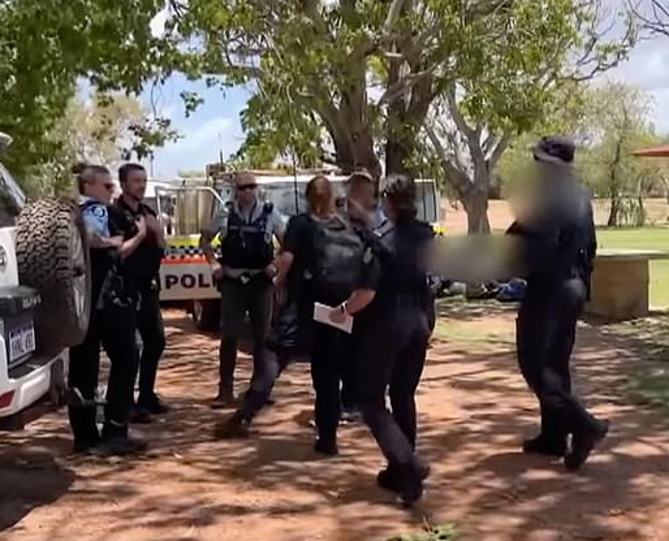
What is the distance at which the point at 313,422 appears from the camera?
24.7 feet

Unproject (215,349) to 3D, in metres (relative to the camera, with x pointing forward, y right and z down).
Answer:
(11.68, -1.24, 0.82)

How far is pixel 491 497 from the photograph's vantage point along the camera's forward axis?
5.67m

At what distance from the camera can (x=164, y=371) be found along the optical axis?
10125 millimetres

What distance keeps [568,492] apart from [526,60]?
459 inches

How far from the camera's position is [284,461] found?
6463 millimetres

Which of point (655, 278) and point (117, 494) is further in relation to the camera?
point (655, 278)

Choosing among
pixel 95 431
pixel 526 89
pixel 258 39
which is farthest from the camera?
pixel 526 89

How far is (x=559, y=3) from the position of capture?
60.8 ft

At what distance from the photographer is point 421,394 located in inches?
338

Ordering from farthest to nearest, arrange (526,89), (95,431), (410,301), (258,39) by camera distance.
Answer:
(526,89) > (258,39) > (95,431) > (410,301)

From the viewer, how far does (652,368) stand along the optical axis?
379 inches

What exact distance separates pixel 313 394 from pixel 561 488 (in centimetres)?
315

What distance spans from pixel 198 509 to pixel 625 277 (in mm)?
9139

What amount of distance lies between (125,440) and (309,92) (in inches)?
334

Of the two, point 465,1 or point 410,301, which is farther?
point 465,1

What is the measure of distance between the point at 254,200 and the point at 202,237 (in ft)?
2.39

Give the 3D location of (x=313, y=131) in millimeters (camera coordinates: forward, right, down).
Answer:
(14628, -282, -1822)

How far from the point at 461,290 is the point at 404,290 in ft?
38.5

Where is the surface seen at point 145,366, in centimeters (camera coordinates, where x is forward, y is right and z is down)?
(776, -131, 66)

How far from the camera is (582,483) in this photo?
5881 mm

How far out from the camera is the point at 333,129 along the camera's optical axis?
51.2 ft

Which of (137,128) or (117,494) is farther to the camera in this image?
(137,128)
